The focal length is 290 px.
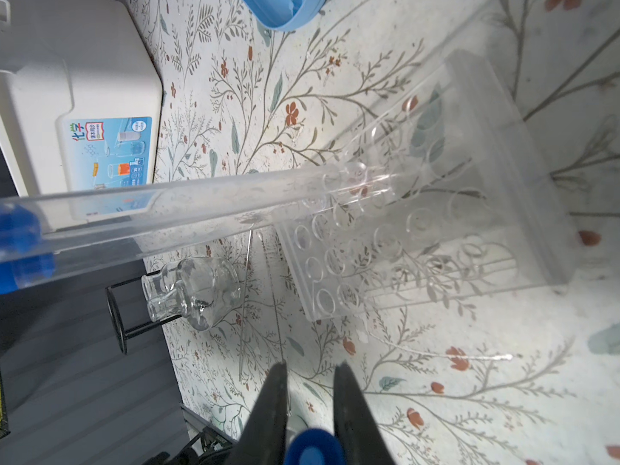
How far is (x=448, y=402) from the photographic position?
0.162 metres

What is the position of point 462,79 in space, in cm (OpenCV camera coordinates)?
(6.4, -6.1, 11.7)

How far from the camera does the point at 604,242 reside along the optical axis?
0.327 ft

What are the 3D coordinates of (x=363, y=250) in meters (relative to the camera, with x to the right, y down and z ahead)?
(0.034, 0.010, 0.182)

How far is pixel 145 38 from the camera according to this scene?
1.288 feet

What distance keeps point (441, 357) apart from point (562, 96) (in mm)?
125

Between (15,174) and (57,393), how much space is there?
0.529 meters

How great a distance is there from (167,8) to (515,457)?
0.471 metres

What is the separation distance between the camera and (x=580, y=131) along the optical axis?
0.097 metres

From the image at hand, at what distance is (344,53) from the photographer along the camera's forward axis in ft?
0.525

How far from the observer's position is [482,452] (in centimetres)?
15.4

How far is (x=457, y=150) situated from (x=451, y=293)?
0.218 ft

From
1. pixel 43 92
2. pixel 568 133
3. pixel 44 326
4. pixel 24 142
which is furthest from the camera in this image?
pixel 44 326

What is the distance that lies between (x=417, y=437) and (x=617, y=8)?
0.212 meters

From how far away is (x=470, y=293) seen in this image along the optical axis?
0.139 metres

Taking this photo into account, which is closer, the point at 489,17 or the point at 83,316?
the point at 489,17

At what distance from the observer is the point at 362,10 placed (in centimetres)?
14.6

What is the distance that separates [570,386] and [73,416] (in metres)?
0.878

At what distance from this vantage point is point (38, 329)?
2.119 ft

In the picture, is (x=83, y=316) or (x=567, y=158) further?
(x=83, y=316)

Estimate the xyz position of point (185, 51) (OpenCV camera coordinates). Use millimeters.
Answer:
(-140, -190, 312)

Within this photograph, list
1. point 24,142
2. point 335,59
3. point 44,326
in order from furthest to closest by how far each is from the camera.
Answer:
1. point 44,326
2. point 24,142
3. point 335,59

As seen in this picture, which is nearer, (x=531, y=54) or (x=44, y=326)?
(x=531, y=54)
